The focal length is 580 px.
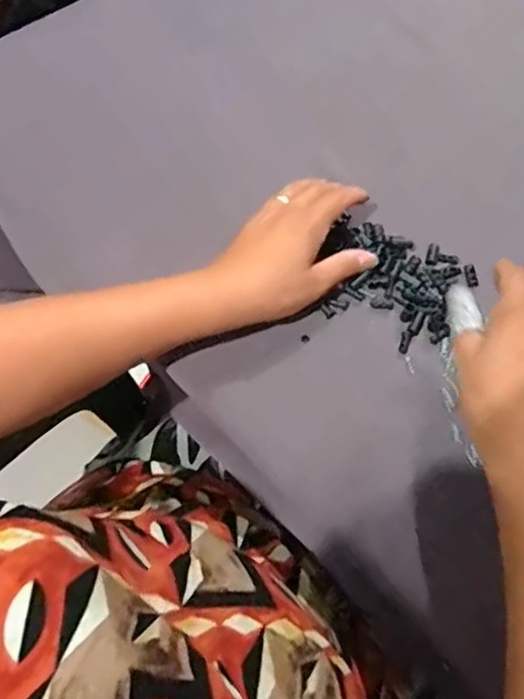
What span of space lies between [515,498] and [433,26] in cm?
50.9

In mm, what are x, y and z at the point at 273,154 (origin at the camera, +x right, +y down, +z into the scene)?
(12, -195, 543)

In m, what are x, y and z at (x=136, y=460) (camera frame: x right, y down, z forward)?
(-0.101, 0.086, 0.507)

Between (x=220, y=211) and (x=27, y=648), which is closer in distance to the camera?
(x=27, y=648)

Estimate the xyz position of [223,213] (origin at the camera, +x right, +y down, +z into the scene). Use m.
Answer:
(-0.036, -0.137, 0.555)

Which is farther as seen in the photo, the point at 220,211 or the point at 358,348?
the point at 220,211

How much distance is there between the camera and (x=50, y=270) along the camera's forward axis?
0.525 meters

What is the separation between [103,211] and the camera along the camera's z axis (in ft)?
1.696

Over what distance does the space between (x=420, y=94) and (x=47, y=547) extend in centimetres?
52.7

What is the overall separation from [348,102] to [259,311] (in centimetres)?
27.6

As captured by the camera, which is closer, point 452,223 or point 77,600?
point 77,600

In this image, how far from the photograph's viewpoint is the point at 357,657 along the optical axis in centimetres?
42.6

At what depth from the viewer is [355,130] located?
1.819 feet

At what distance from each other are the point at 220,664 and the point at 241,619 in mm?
31

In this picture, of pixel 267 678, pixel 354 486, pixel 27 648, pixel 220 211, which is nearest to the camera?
pixel 27 648

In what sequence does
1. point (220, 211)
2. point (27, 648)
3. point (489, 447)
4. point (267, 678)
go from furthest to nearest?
1. point (220, 211)
2. point (489, 447)
3. point (267, 678)
4. point (27, 648)

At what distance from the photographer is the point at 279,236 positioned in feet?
1.357

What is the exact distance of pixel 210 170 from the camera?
0.531 meters

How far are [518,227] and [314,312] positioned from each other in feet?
0.855

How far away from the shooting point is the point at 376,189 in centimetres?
56.6

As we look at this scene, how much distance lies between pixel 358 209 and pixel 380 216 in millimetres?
88

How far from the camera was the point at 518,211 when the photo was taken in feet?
1.830

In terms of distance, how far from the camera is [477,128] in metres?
0.566
